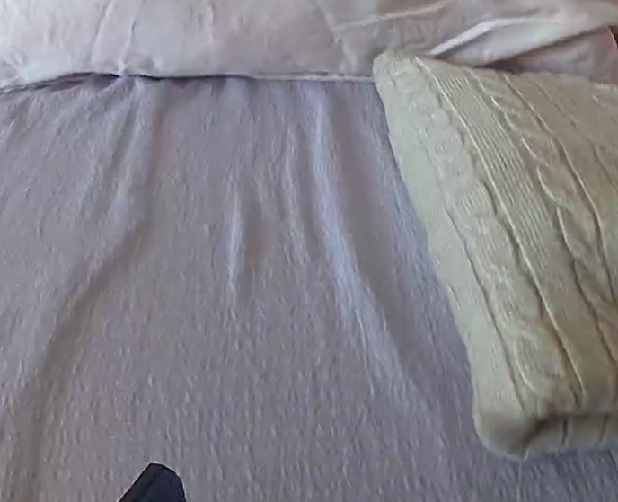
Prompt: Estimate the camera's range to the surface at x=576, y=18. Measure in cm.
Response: roughly 33.1cm

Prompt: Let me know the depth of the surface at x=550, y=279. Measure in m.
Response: roughly 0.160m

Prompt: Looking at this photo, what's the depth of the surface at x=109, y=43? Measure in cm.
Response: roughly 34.9cm

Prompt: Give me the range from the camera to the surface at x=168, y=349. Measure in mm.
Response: roughly 211mm

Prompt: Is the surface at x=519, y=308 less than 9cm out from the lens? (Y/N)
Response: N

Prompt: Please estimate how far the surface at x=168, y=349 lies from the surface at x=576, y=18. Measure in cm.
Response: roughly 33.3cm

